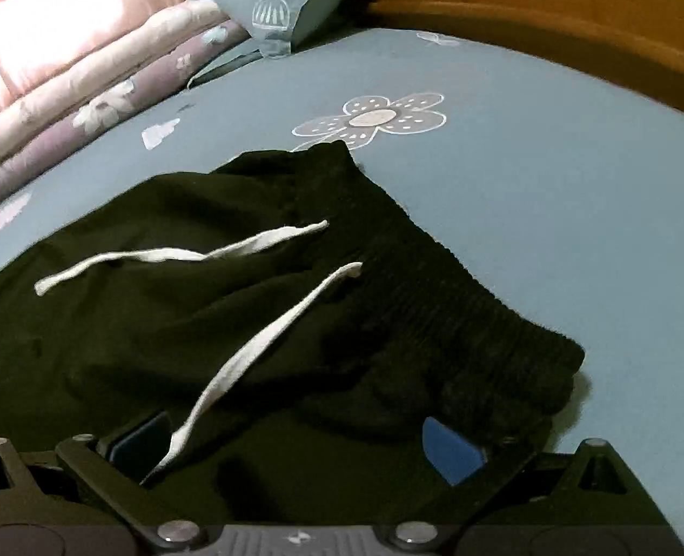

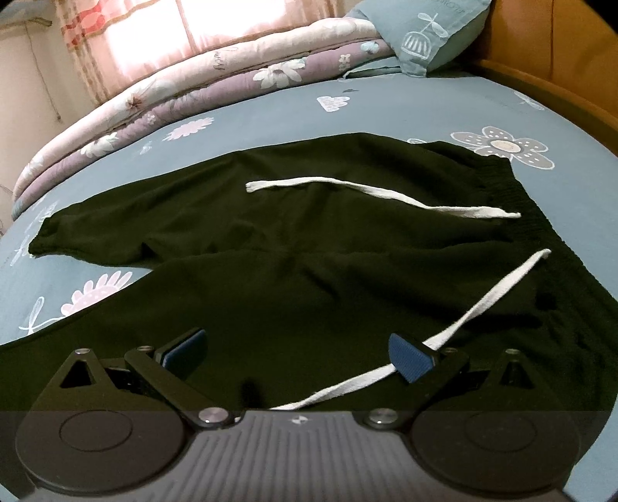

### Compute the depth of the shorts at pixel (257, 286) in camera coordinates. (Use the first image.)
approx. 19.7 cm

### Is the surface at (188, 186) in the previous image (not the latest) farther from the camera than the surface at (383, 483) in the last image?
yep

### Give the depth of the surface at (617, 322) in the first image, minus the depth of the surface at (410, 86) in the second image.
-40.2 cm

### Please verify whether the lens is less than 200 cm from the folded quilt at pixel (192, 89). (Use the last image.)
yep

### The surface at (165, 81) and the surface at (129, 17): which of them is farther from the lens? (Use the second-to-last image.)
the surface at (129, 17)

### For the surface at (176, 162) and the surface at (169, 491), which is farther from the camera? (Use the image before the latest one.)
the surface at (176, 162)

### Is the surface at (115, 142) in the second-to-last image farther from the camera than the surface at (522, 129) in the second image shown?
yep

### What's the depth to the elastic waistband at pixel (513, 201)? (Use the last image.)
approx. 19.3 cm

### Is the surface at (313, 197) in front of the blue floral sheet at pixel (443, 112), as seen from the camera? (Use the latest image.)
yep

